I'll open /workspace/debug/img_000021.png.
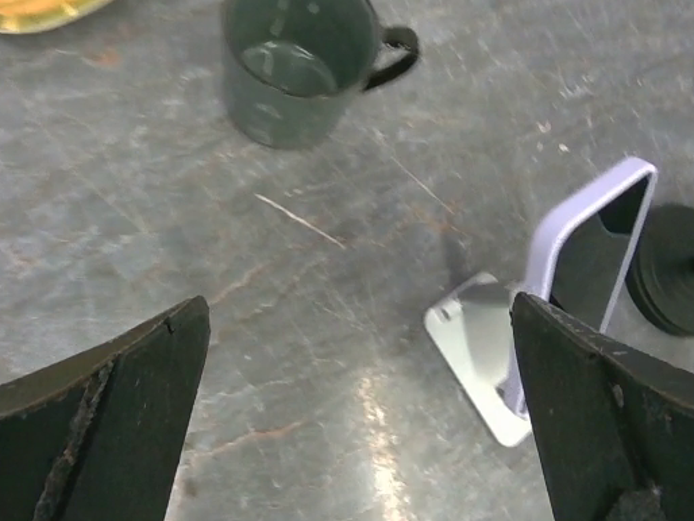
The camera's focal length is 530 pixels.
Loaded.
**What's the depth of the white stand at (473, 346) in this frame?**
About 14.4 in from the camera.

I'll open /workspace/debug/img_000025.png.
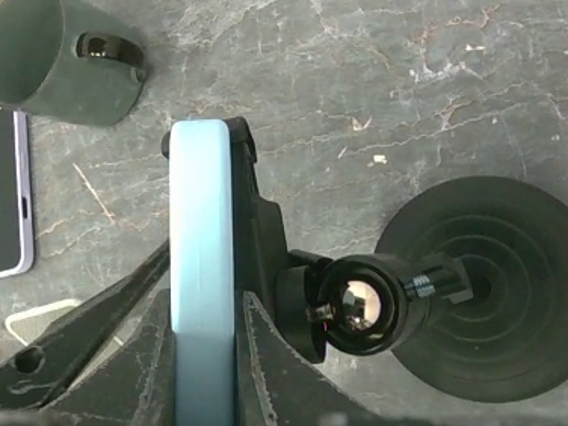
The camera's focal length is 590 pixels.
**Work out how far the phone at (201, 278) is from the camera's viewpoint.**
Depth: 4.4 in.

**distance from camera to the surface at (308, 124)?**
About 14.5 in.

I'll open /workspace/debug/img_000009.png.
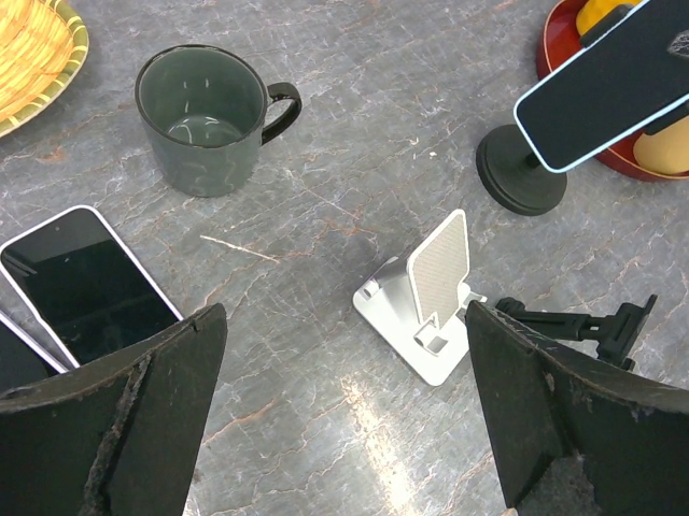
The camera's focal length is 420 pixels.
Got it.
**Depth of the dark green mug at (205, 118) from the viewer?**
The depth is 14.7 in.

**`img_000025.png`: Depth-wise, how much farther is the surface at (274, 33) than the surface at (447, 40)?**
Looks like 2.1 in.

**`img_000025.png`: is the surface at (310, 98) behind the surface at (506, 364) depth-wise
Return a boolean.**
True

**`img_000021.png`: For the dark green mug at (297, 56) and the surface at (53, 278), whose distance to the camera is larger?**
The dark green mug at (297, 56), I'd say.

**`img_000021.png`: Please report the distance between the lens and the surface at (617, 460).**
Its depth is about 3.4 in.

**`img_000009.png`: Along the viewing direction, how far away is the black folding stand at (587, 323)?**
Approximately 12.6 in.

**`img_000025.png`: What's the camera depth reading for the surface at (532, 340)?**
The camera is 11.3 in from the surface at (532, 340).

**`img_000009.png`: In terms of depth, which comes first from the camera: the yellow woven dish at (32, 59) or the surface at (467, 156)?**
Pretty sure it's the yellow woven dish at (32, 59).

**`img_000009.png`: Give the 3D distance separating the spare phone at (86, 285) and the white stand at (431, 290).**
Looks like 9.9 in.

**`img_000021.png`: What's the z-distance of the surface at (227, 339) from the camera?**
Estimated at 13.2 in.

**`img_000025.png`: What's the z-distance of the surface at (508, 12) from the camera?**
Approximately 12.6 in.

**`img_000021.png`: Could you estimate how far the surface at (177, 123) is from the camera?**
Approximately 13.8 in.

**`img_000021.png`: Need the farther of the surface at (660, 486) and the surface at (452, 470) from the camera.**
The surface at (452, 470) is farther.

